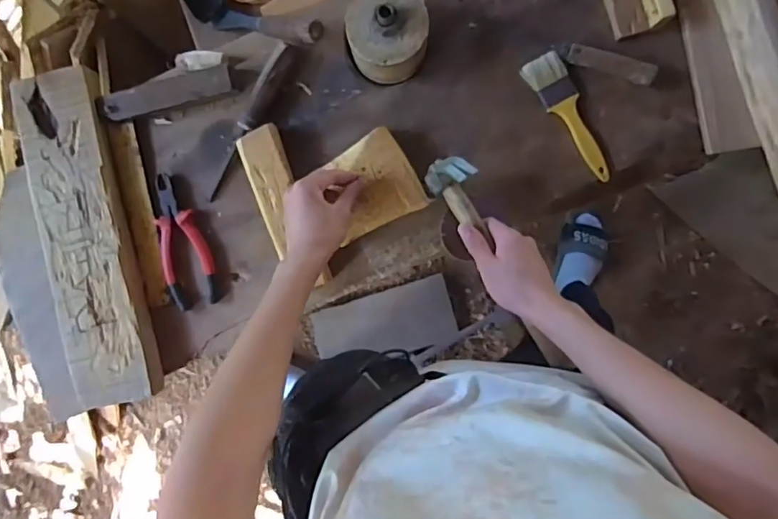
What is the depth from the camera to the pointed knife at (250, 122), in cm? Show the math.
Edges: (289, 45), (208, 201)
Physical size across the view ≈ 23.9 cm
Size in the image = sqrt((289 - 208)^2 + (201 - 45)^2) = 176 px
Focal length ≈ 540 px
Depth = focal length * physical size / size in the image = 540 * 23.9 / 176 = 73.3 cm
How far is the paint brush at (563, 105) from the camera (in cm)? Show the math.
Edges: (524, 65), (609, 179)
Physical size across the view ≈ 18.3 cm
Size in the image = sqrt((609 - 524)^2 + (179 - 65)^2) = 142 px
Depth = focal length * physical size / size in the image = 540 * 18.3 / 142 = 69.6 cm
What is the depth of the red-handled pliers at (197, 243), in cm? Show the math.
Edges: (159, 173), (189, 308)
Physical size across the view ≈ 18.9 cm
Size in the image = sqrt((189 - 159)^2 + (308 - 173)^2) = 138 px
Depth = focal length * physical size / size in the image = 540 * 18.9 / 138 = 74.0 cm
